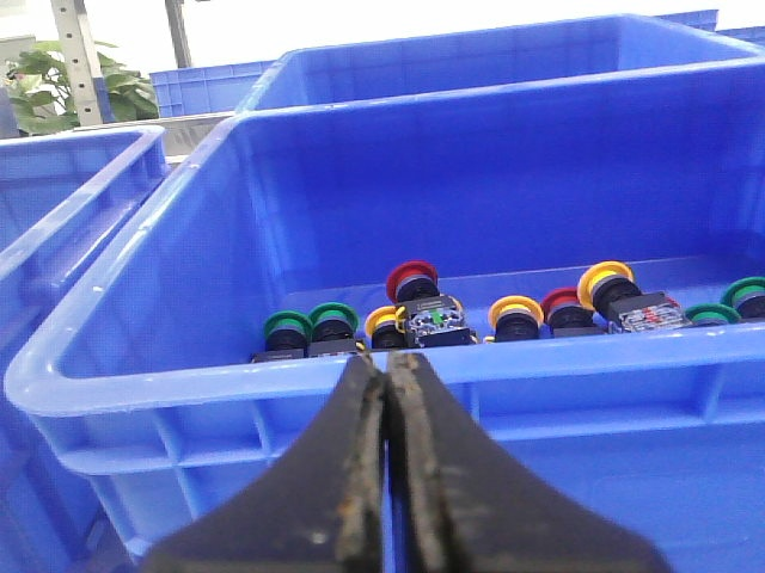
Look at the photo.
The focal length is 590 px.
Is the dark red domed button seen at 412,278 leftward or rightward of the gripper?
right
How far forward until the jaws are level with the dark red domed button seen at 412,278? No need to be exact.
about 27 cm
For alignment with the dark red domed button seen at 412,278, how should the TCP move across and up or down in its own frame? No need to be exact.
2 cm right, 8 cm down
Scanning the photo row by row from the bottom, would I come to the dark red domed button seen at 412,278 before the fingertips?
no
